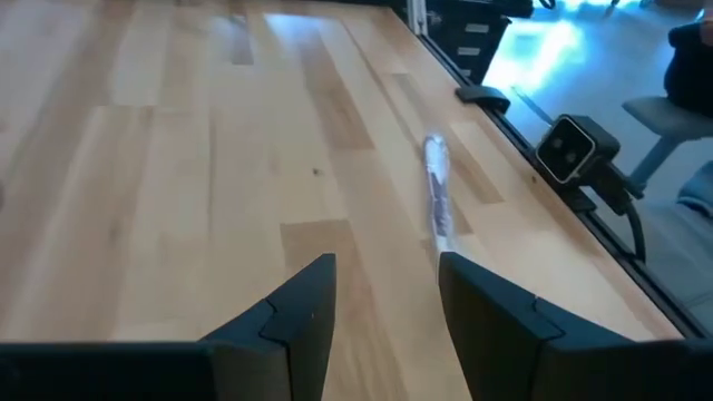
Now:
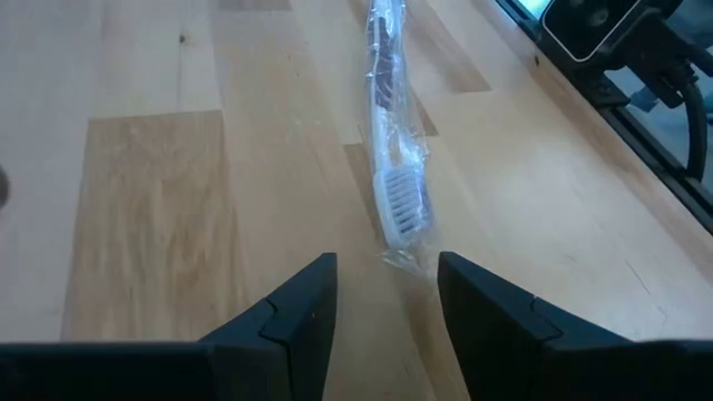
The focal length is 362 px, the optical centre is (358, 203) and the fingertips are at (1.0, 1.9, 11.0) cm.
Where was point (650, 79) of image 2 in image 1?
[605, 197]
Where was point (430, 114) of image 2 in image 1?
[468, 219]
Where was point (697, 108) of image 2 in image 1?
[635, 218]
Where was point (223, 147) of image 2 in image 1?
[353, 241]
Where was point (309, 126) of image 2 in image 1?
[398, 228]
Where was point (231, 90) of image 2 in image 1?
[351, 205]
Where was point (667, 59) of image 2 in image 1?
[613, 186]
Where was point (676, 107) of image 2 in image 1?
[622, 216]
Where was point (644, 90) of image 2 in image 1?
[603, 202]
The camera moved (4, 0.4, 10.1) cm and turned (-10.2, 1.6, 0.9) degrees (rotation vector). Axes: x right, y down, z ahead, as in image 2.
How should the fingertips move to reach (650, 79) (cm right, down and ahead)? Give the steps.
Match in image 1: (605, 197)
Lens distortion: small
Corrected for the turn = (605, 197) rotated by (10.2, -1.6, -0.9) degrees = (595, 129)
Shift in x = 595 - 650 = -55 px
Pixels from centre = 595 - 358 = 237 px
Depth = (focal length * move right - pixels from centre * move ahead) / shift = (362 * 4 - 237 * 10.1) / (-55) = (1448 - 2393.7) / (-55) = -945.7 / (-55) = 17.2 cm
Right of the camera: about 14.1 cm
Down from the camera: about -6.0 cm
From the fingertips = (right, down, depth) - fingertips = (14.1, -6.0, 17.2) - (1.0, 1.9, 11.0) = (13.1, -7.9, 6.2) cm
Is that point where the fingertips would close? no
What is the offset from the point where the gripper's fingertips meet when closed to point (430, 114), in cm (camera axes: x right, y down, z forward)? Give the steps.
Match in image 1: (468, 219)
Lens distortion: small
Corrected for the turn = (468, 219) rotated by (10.2, -1.6, -0.9) degrees = (458, 153)
Shift in y = 153 - 114 = 39 px
Pixels from centre = 153 - 203 = -50 px
Depth = (focal length * move down - pixels from centre * move ahead) / shift = (362 * 0.4 - (-50) * 10.1) / 39 = (144.8 - (-505)) / 39 = 649.8 / 39 = 16.7 cm
Right of the camera = (x - centre x) * depth / focal length = (430 - 358) * 16.7 / 362 = 3.3 cm
Down from the camera = (y - centre y) * depth / focal length = (114 - 203) * 16.7 / 362 = -4.1 cm
From the fingertips = (right, down, depth) - fingertips = (3.3, -4.1, 16.7) - (1.0, 1.9, 11.0) = (2.3, -6.0, 5.7) cm
Is that point where the fingertips would close? no
